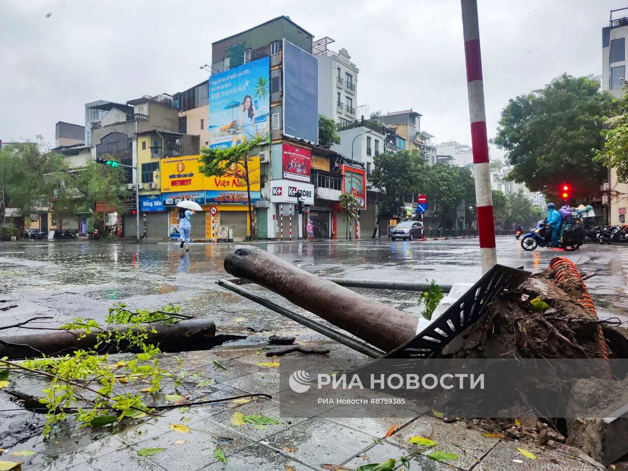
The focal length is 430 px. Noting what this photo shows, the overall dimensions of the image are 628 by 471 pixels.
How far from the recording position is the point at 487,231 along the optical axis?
99.6 inches

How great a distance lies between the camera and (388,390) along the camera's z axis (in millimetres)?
2133

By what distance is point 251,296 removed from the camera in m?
3.06

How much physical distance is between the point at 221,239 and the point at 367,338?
31105mm

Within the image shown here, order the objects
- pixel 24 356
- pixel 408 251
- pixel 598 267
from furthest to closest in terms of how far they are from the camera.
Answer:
pixel 408 251 → pixel 598 267 → pixel 24 356

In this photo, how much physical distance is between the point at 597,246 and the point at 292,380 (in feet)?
68.2

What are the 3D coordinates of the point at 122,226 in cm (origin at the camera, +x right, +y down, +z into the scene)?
(-1660, -77, 3747)

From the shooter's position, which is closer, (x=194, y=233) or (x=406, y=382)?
(x=406, y=382)

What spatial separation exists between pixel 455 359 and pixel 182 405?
4.00ft

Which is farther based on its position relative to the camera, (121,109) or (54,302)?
(121,109)

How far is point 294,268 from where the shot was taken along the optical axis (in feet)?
8.63

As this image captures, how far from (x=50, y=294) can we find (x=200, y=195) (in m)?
27.3

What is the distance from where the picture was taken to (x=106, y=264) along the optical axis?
10383 millimetres

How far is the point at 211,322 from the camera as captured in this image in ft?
10.8

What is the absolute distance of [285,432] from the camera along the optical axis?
1.71 metres

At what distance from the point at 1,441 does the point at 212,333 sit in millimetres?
1704

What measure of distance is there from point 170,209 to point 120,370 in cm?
3316

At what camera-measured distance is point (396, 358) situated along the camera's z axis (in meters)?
1.97

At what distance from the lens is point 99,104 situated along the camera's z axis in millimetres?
45071

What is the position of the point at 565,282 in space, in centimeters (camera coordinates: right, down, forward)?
(129, 24, 224)

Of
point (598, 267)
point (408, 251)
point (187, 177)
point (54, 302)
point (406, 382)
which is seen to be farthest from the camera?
point (187, 177)

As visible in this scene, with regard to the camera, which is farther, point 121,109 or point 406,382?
point 121,109

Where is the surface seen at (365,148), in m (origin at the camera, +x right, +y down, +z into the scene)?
(5.39, -9.03, 45.18)
